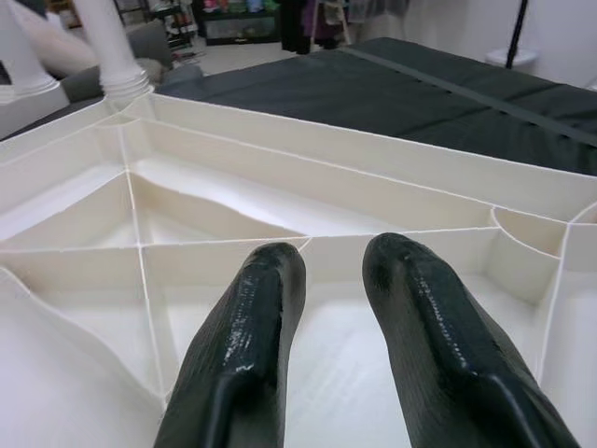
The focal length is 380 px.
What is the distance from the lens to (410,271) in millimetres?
73

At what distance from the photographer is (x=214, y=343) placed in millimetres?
61

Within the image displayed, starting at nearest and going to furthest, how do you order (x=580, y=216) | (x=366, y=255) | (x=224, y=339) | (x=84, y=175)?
1. (x=224, y=339)
2. (x=366, y=255)
3. (x=580, y=216)
4. (x=84, y=175)

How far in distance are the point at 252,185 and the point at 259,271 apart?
204 millimetres

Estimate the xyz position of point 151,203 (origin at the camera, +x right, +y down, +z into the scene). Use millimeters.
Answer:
(-102, -14, 253)

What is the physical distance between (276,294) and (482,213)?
6.21 inches

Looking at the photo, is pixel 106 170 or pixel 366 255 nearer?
pixel 366 255

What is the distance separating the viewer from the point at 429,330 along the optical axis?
61 mm

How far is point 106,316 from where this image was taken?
0.183 metres

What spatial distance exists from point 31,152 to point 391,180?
278mm

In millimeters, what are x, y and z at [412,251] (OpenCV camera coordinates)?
(23, 6, 80)

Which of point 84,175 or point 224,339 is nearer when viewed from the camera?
point 224,339

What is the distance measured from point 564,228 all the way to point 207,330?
0.569ft

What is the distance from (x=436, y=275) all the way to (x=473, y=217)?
0.468 feet

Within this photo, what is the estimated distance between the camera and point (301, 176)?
9.75 inches

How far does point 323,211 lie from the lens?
23.8 centimetres

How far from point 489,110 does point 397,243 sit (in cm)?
41.9

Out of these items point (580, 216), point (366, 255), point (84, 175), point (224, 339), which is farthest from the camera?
point (84, 175)

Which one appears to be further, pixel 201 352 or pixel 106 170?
pixel 106 170

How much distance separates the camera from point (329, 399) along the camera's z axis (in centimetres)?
13.6

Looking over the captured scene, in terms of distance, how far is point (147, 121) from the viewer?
325 mm

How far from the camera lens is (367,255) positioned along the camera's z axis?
9.7 centimetres

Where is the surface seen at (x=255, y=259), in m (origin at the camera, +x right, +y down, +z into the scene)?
(-0.010, 0.008, 0.081)
